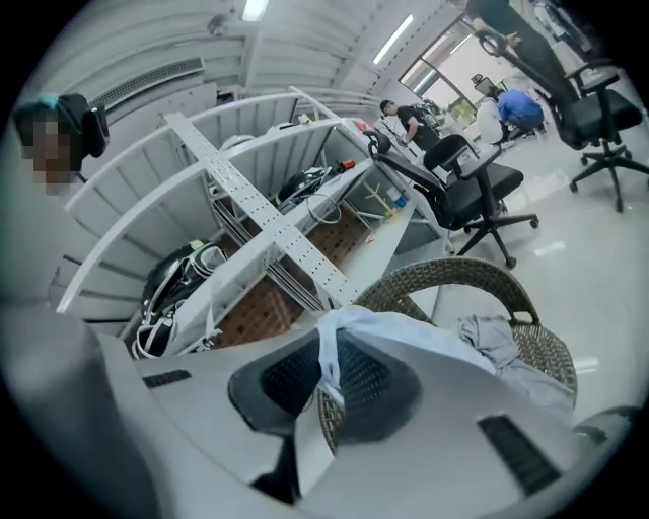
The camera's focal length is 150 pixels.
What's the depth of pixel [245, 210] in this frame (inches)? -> around 19.0 in
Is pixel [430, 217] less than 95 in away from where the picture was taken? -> yes
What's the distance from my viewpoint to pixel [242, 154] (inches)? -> around 22.3 in
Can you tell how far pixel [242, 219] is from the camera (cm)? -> around 105.4 cm
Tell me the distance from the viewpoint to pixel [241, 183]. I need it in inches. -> around 20.1 in
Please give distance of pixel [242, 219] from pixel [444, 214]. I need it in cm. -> around 137.1 cm
